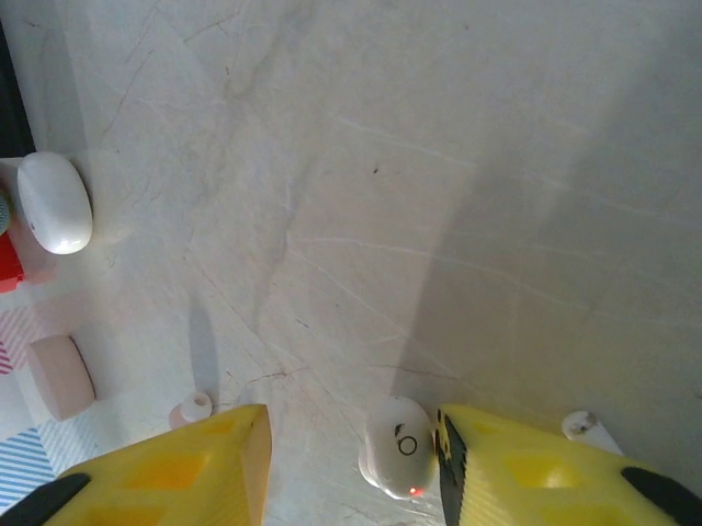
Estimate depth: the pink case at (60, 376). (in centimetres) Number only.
28.9
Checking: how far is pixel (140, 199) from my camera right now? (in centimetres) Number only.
16.9
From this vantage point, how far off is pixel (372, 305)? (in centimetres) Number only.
10.2
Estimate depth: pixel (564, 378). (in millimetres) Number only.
76
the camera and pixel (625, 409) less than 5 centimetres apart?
No.
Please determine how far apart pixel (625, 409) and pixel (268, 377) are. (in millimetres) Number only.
102
